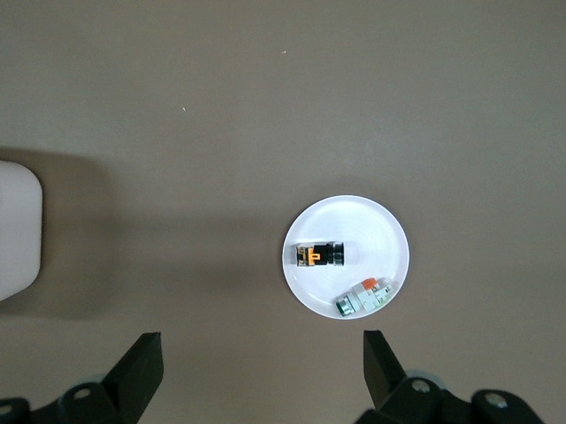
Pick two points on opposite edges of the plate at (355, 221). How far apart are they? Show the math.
Actual span ≈ 18.7 cm
Edge pixels: (282, 257), (409, 257)
Apparent span = 409 - 282 = 127 px
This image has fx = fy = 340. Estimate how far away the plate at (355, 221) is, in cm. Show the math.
Depth = focal length · actual span / apparent span = 340 · 18.7 / 127 = 50.1 cm
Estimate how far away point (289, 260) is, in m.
0.510
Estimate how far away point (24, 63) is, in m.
0.502
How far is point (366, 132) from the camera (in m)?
0.498
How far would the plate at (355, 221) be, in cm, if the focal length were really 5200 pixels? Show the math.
Depth = focal length · actual span / apparent span = 5200 · 18.7 / 127 = 765.7 cm
